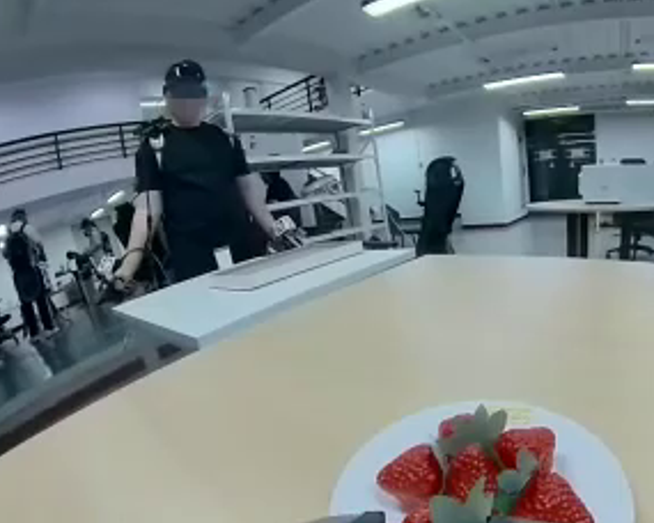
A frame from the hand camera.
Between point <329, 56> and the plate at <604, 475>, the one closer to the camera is the plate at <604, 475>.
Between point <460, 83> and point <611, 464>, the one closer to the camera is point <611, 464>.
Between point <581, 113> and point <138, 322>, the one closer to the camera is point <138, 322>.
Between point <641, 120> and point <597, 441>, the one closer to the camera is point <597, 441>.
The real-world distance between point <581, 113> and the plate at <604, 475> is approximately 20.2 feet.
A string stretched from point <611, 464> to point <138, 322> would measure 3.2 feet.
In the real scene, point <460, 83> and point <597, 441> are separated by 20.3 feet, point to point.
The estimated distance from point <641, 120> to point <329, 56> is 15.0 feet.
